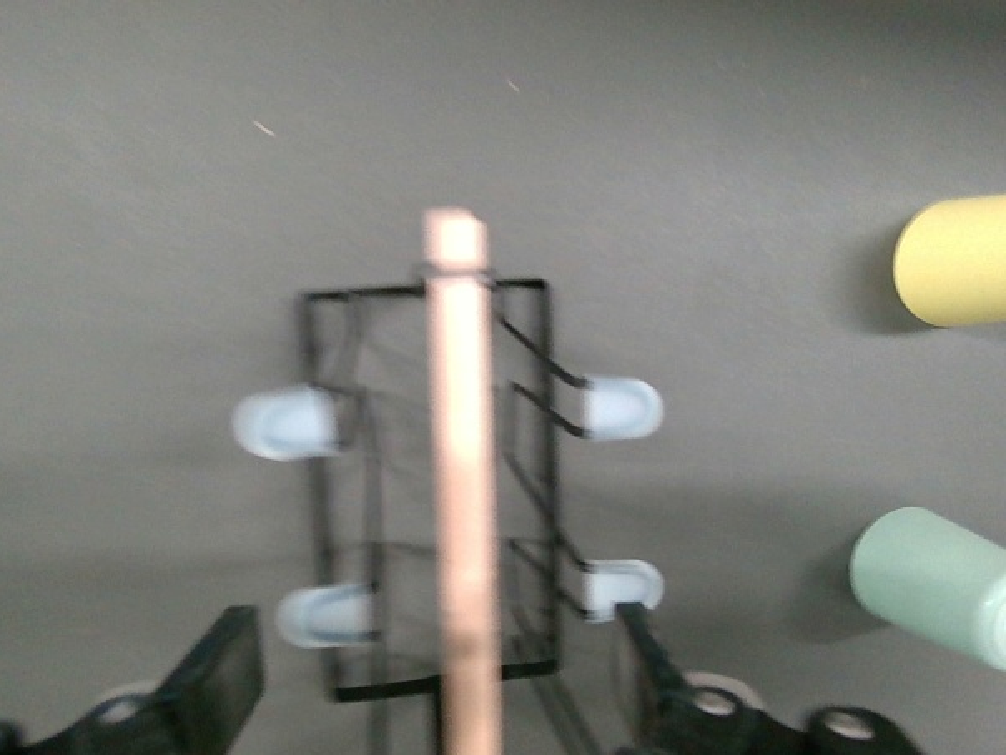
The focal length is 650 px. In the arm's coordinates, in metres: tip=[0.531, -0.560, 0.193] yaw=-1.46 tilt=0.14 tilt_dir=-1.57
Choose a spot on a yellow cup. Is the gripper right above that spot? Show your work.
Yellow cup: pixel (951, 245)
Spot straight below the gripper: (413, 482)
Gap right in the picture ~ 0.295 m
Gap up in the picture ~ 0.124 m
Picture right, in the arm's axes = (cos(yaw), sin(yaw)) = (cos(-1.46), sin(-1.46)) = (0.111, -0.994)
Picture up, in the arm's axes = (-sin(yaw), cos(yaw)) = (0.994, 0.111)
Move = gap right * picture right + gap up * picture up = 0.295 * (0.111, -0.994) + 0.124 * (0.994, 0.111) = (0.156, -0.279) m
Target = tip + move = (0.531, -0.560) + (0.156, -0.279) = (0.687, -0.839) m
Distance to move = sqrt(0.156**2 + (-0.279)**2) = 0.320 m
Lined up (within 0.02 m)? 0.320 >= 0.02, so no
